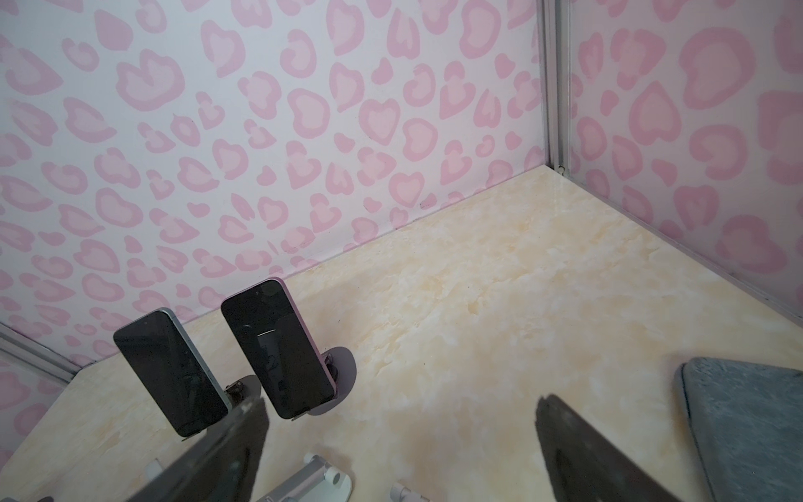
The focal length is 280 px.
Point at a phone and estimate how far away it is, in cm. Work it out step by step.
Pixel: (157, 349)
Endpoints: (146, 389), (199, 355)
Size in the image = sqrt((199 - 146)^2 + (389 - 355)^2) = 63 px
Actual size ≈ 7.4 cm
Depth = focal length * actual size / size in the image = 280 * 7.4 / 63 = 32.9 cm
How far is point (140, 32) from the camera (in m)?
0.394
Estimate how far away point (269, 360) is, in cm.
30.6
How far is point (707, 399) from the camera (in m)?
0.200
